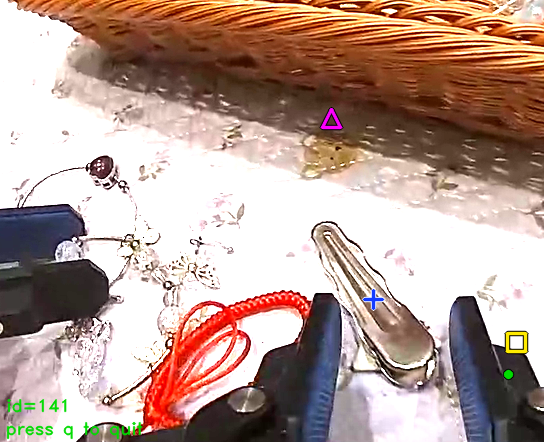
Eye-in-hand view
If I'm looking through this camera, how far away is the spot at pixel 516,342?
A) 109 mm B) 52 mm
A
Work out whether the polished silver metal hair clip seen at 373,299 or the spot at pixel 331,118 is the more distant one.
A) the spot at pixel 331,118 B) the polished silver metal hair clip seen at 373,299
A
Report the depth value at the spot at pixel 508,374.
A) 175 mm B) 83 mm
B
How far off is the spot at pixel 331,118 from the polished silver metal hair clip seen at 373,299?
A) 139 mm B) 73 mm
B
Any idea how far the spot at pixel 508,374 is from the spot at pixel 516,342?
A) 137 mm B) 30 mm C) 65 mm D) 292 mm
B
